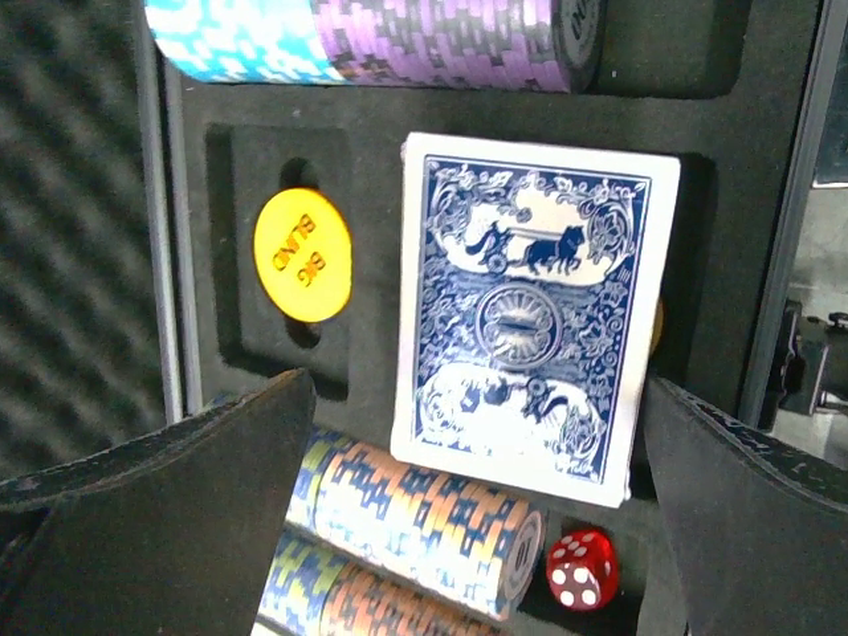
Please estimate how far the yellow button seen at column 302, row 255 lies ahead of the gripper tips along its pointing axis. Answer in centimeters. Roughly 6.9 cm.
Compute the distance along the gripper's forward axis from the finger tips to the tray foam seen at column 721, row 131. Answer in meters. Roughly 0.033 m.
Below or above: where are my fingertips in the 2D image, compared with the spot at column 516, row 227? Below.
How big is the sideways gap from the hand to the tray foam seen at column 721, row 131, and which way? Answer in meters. 0.055 m to the right.
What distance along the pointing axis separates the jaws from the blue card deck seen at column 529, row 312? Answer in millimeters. Roughly 12 mm.
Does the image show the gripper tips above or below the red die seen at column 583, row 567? Above.
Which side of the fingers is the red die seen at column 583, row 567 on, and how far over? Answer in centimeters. 3.2 cm to the right.
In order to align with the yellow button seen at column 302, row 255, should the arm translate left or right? Left.
